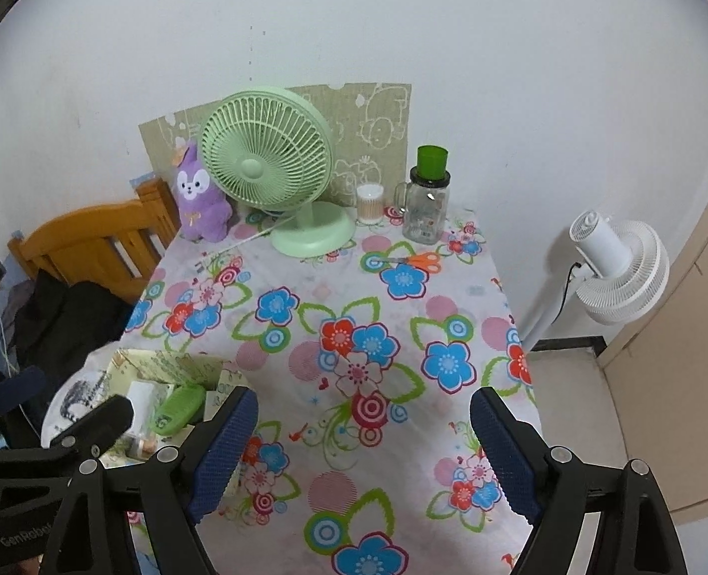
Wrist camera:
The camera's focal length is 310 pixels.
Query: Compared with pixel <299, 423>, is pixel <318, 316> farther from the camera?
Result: Yes.
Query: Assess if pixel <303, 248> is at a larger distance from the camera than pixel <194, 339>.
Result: Yes.
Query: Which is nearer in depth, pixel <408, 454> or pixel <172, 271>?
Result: pixel <408, 454>
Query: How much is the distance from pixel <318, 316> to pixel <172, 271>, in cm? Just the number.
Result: 36.0
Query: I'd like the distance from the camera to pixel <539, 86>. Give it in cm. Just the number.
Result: 44.5
